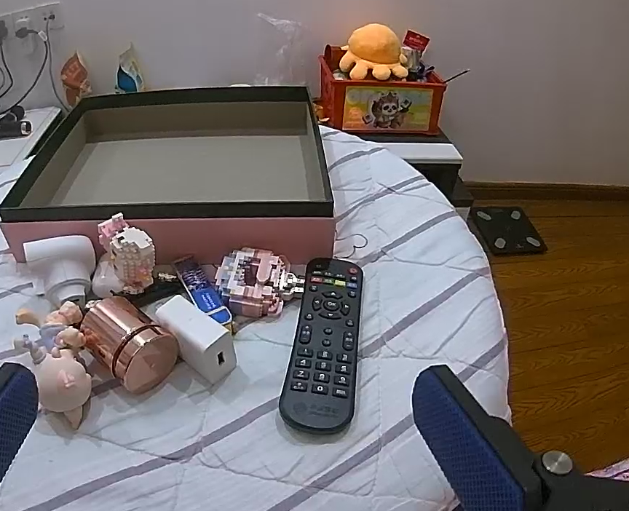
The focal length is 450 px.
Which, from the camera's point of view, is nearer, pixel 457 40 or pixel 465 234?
pixel 465 234

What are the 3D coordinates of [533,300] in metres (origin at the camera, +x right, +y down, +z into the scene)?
(0.727, 0.146, 1.344)

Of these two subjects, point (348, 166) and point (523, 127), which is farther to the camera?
point (523, 127)

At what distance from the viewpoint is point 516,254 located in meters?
1.497

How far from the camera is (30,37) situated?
3.396 feet

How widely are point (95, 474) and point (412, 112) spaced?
1.170m

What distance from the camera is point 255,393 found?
27.3 cm

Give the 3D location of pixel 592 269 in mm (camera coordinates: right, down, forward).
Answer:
(1078, 60, 1480)

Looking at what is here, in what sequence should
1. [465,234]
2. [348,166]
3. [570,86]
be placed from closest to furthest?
[465,234] < [348,166] < [570,86]

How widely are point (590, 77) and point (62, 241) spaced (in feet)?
5.987

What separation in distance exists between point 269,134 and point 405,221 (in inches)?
8.11

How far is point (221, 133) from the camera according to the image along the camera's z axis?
1.692 feet

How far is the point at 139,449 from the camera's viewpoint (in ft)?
0.768

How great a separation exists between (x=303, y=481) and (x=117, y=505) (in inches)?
4.16

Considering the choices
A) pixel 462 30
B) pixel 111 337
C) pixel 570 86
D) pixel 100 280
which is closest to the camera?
pixel 111 337

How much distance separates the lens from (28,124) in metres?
1.061

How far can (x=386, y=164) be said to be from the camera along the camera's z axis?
48.5 centimetres

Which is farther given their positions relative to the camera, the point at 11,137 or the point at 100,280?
the point at 11,137

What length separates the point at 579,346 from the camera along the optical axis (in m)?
1.212

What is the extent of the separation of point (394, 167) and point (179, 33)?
38.49 inches

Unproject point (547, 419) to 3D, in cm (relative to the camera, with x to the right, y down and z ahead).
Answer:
(64.6, 43.0, 103.4)

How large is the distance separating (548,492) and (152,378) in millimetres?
248

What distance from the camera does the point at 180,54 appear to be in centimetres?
118.6
